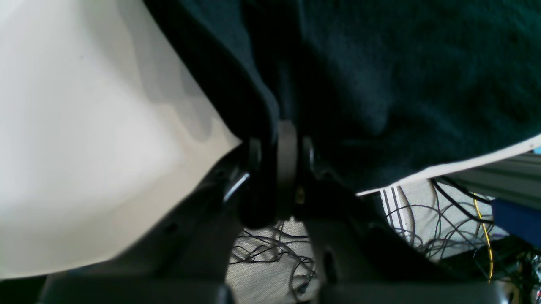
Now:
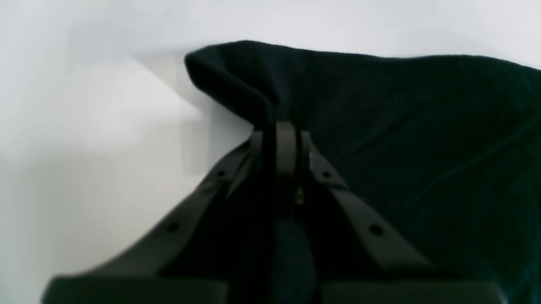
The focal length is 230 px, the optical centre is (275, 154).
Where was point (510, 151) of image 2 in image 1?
out of view
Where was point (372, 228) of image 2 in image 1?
on the gripper
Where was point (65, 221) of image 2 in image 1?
out of view
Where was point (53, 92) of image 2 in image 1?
out of view
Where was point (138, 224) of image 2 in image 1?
out of view
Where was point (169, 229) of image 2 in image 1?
on the gripper
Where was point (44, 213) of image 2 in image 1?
out of view
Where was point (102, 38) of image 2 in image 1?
out of view
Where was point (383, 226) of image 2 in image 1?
on the gripper
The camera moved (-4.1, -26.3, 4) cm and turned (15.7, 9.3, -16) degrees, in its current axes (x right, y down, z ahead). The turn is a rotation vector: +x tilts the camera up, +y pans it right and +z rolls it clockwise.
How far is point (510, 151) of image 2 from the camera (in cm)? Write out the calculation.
In image 1: out of view, so can't triangulate
Estimated depth ≈ 16.4 cm
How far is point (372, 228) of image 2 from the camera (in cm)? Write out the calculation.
In image 1: it moves with the camera, so can't triangulate
Estimated depth ≈ 6.5 cm
